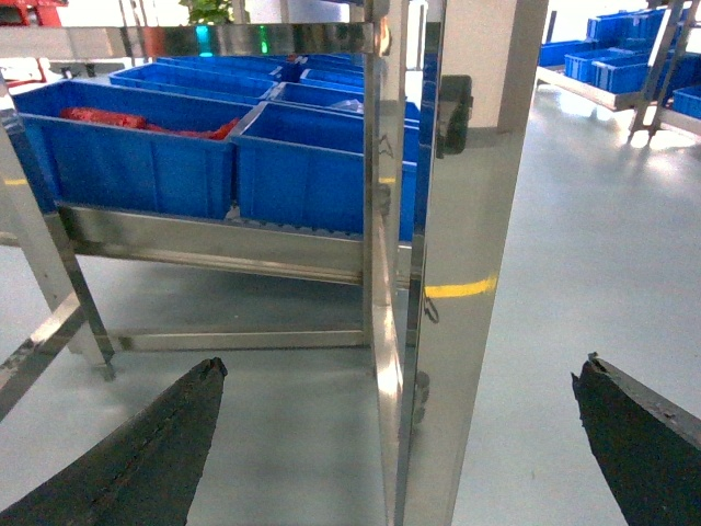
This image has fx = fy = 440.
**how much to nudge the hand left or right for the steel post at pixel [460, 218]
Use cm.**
Right: 3.6 cm.

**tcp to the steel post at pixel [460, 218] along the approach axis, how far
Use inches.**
4.2 in.

